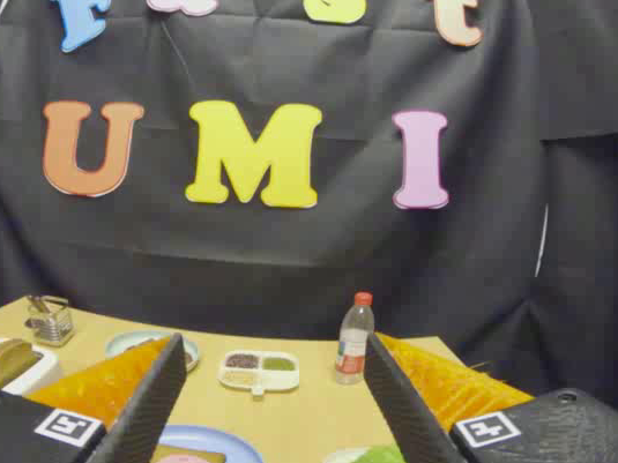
Q: What distance separates the red-capped bottle at pixel (355,341) from the camera? Tell me briefly.
A: 68.3 cm or so.
Q: For my depth test, please say which of the point at (343,260) and the white divided dish at pixel (259,370) is the farther object. Answer in a sentence.
A: The point at (343,260) is the more distant one.
Q: Which is further into the scene, the point at (225,166) or the small metal rack at pixel (49,319)? Tell me briefly.
A: Looks like the point at (225,166).
Q: So how far away from us is the point at (460,237) in this picture? Tell me briefly.
A: Maybe 103.6 cm.
